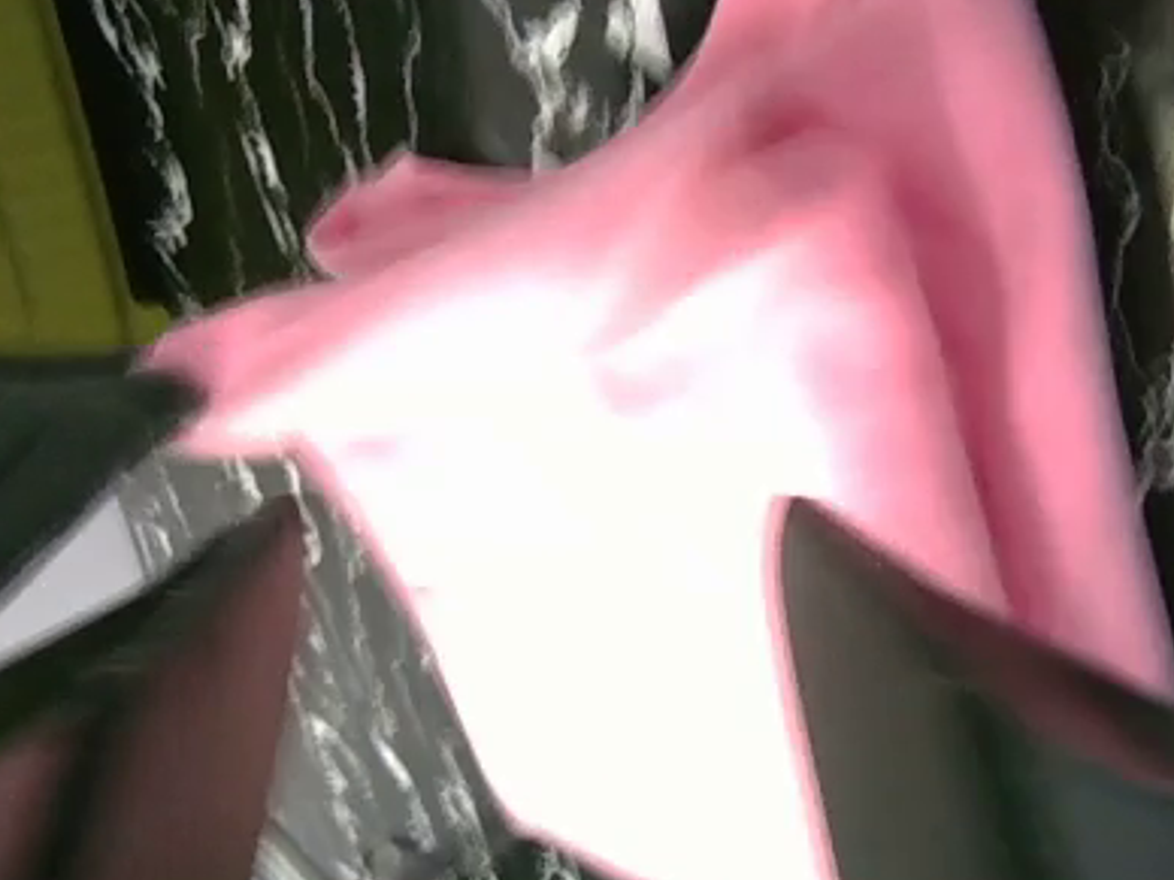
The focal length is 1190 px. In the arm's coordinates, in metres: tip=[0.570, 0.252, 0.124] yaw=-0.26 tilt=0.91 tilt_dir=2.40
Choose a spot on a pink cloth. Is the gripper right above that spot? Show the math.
Pink cloth: pixel (815, 285)
Spot straight below the gripper: (892, 326)
Error right in the picture ≈ -0.012 m
Error up in the picture ≈ 0.004 m
Picture right, in the arm's axes = (cos(yaw), sin(yaw)) = (cos(-0.26), sin(-0.26)) = (0.966, -0.257)
Picture up, in the arm's axes = (-sin(yaw), cos(yaw)) = (0.257, 0.966)
Move = error right × picture right + error up × picture up = -0.012 × (0.966, -0.257) + 0.004 × (0.257, 0.966) = (-0.011, 0.007) m
Target = tip + move = (0.570, 0.252) + (-0.011, 0.007) = (0.559, 0.259) m
Length of the move = √((-0.011)² + 0.007²) = 0.013 m
Lined up (within 0.02 m)? 0.013 < 0.02, so yes
